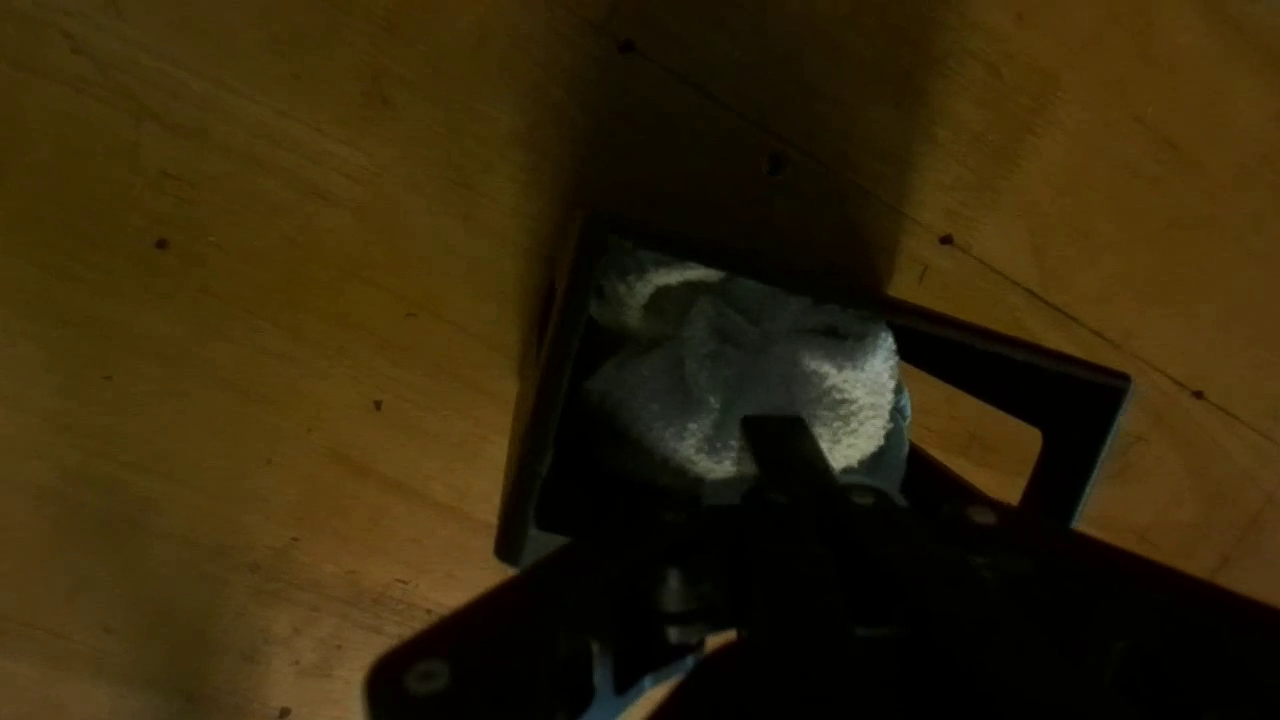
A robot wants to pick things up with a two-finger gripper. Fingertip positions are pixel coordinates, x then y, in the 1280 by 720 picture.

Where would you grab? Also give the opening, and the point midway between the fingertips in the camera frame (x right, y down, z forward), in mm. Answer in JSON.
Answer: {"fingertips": [[944, 394], [1057, 293]], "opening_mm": 42, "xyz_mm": [102, -6, 210]}

